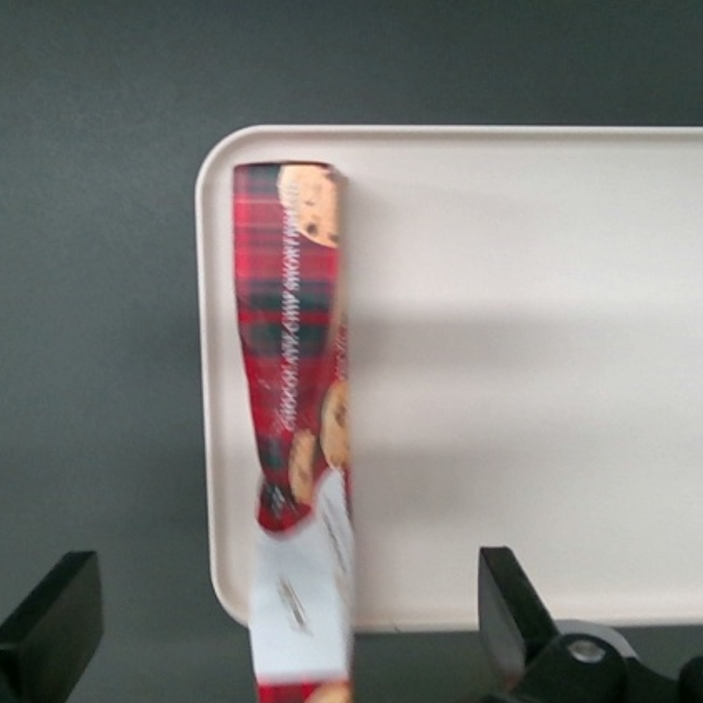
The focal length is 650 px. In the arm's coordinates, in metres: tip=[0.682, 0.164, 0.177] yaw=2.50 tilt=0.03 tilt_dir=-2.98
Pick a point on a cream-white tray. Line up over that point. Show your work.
Cream-white tray: pixel (607, 319)
Where the gripper would land: (297, 430)
Gap right in the image ≈ 0.156 m
Gap up in the image ≈ 0.040 m
Image right, in the arm's axes = (cos(yaw), sin(yaw)) = (cos(2.50), sin(2.50)) = (-0.801, 0.598)
Image up, in the arm's axes = (-sin(yaw), cos(yaw)) = (-0.598, -0.801)
Move = gap right × image right + gap up × image up = 0.156 × (-0.801, 0.598) + 0.040 × (-0.598, -0.801) = (-0.149, 0.061) m
New position = tip + move = (0.682, 0.164) + (-0.149, 0.061) = (0.533, 0.225) m
Length of the move = √((-0.149)² + 0.061²) = 0.161 m
Lined up before moving (within 0.02 m)? 0.161 ≥ 0.02, so no
